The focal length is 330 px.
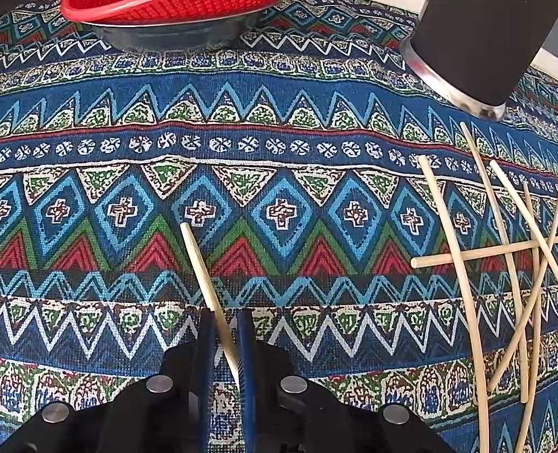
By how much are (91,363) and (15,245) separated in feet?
0.23

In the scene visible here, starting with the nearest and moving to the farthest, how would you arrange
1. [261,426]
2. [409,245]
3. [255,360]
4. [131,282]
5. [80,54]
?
1. [261,426]
2. [255,360]
3. [131,282]
4. [409,245]
5. [80,54]

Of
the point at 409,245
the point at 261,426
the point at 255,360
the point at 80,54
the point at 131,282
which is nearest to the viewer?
the point at 261,426

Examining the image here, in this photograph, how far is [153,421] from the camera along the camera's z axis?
0.208 ft

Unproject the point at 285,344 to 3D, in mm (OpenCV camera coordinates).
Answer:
(3, 47, 128)

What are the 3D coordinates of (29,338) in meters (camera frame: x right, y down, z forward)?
(-0.102, 0.047, 0.105)

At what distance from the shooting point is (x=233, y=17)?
0.17 m

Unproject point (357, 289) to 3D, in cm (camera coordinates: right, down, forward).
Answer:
(3.6, 2.8, 14.5)

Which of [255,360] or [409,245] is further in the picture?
[409,245]

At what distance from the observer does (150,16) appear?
14.7cm

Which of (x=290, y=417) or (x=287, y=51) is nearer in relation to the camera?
(x=290, y=417)

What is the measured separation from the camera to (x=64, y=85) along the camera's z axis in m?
0.18

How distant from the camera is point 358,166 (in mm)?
177

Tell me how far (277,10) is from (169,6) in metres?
0.15

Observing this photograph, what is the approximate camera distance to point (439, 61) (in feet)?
0.74

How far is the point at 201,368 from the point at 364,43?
0.864 ft

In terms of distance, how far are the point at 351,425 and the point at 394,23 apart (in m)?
0.36

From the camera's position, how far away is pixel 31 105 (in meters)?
0.17

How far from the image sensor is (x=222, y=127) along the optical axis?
6.92 inches

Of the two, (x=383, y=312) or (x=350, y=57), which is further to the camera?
(x=350, y=57)

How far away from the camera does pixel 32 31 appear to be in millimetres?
206

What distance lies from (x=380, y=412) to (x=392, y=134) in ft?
0.56

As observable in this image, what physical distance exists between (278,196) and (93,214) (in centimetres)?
8.9
